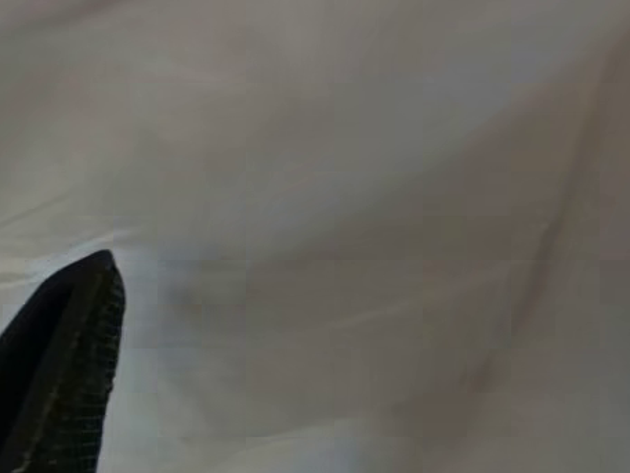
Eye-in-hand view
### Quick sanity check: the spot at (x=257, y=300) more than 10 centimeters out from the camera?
yes

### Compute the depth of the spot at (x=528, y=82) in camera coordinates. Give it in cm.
13.5 centimeters

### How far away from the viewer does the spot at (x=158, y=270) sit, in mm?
151 millimeters

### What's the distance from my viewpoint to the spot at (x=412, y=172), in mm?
141 millimeters

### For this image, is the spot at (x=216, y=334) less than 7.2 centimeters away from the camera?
no

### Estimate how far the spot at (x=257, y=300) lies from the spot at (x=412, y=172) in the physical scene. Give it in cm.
3.3 centimeters

